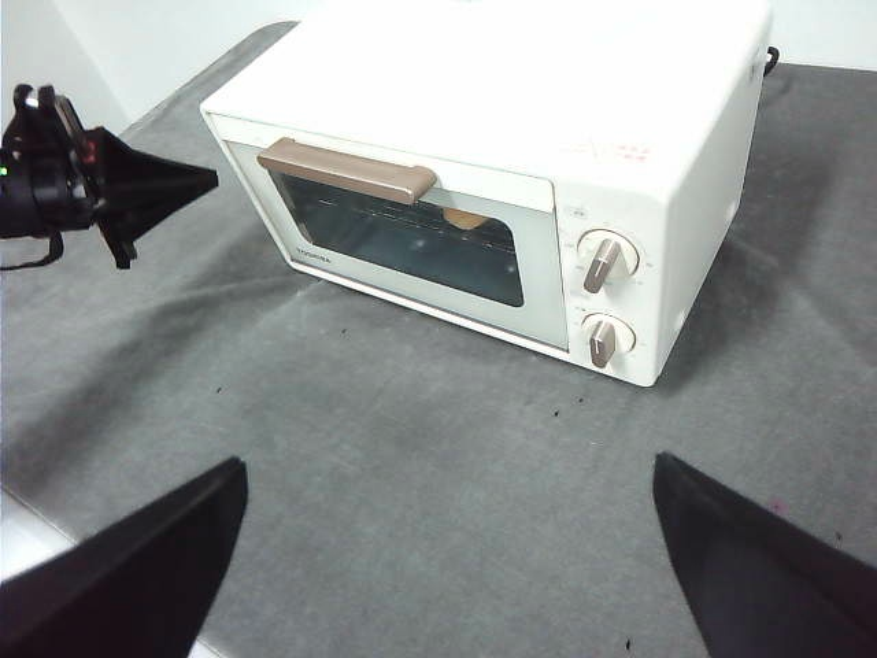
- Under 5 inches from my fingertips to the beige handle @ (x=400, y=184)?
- No
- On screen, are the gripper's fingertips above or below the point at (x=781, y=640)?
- Above
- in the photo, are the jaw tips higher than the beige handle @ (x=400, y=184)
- No
